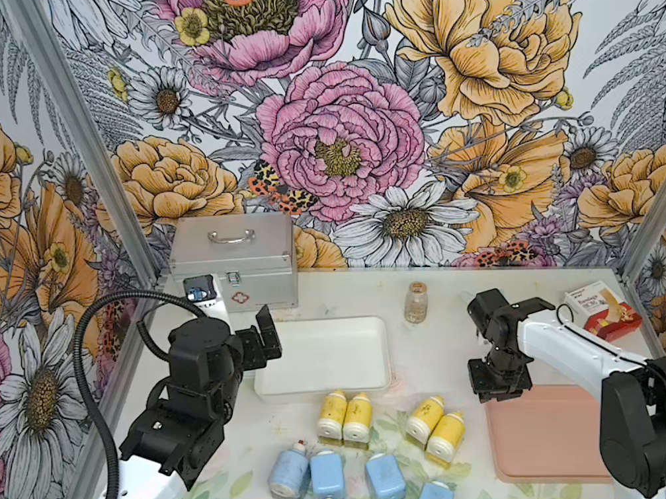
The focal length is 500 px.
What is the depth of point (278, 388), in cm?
101.8
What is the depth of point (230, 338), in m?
0.553
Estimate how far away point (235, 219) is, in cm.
115.1
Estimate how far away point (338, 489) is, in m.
0.828
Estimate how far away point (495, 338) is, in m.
0.754
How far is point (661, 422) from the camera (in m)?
0.557
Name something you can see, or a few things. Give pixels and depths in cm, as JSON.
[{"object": "small glass bottle", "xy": [416, 303], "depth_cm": 111.6}]
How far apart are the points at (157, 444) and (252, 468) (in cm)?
42.9
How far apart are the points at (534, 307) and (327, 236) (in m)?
0.613
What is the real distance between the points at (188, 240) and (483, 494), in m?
0.784
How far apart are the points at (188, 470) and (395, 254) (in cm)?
83.5
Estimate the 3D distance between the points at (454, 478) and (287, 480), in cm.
30.0
